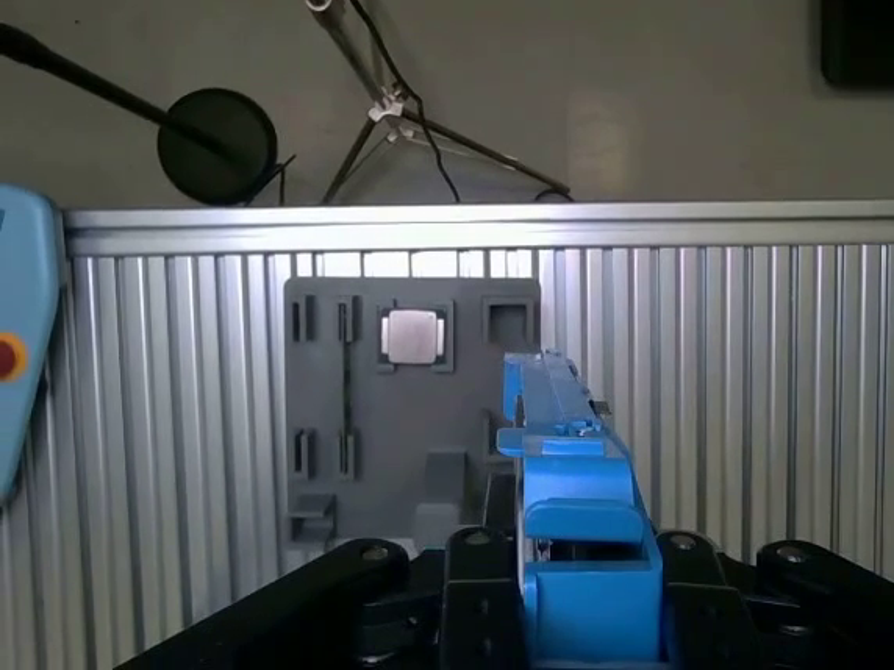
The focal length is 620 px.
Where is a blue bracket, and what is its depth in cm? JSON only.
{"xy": [591, 606], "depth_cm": 9.6}
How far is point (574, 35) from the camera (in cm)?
132.1
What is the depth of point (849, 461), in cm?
53.3
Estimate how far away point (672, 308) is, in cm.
52.2
